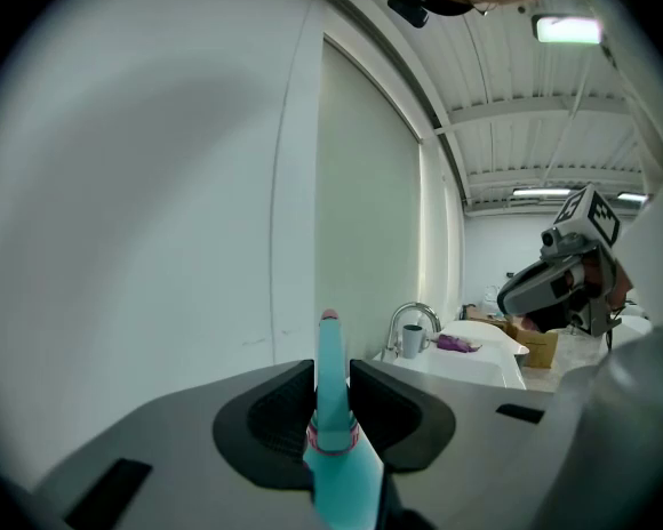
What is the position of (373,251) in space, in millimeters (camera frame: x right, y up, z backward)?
(198, 64, -807)

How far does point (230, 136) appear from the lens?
212 mm

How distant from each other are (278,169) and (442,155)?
2.569 meters

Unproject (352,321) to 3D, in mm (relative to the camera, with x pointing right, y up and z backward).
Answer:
(85, -230, -671)

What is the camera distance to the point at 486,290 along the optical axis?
10.942ft

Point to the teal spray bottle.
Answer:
(340,451)

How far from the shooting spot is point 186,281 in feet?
0.590

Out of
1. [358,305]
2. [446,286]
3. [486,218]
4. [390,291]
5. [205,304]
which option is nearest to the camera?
[205,304]

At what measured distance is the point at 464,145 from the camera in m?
1.942

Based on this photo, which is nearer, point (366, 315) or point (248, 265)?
point (248, 265)

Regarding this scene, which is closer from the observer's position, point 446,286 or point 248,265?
point 248,265

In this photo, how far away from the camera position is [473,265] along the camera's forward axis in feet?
11.643

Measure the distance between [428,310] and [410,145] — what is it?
168.5 centimetres

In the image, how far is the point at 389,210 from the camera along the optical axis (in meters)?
0.958

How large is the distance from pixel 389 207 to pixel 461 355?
0.854 m

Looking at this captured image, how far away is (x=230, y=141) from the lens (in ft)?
0.700

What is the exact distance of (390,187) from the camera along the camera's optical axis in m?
0.981

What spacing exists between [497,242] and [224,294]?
17.078ft
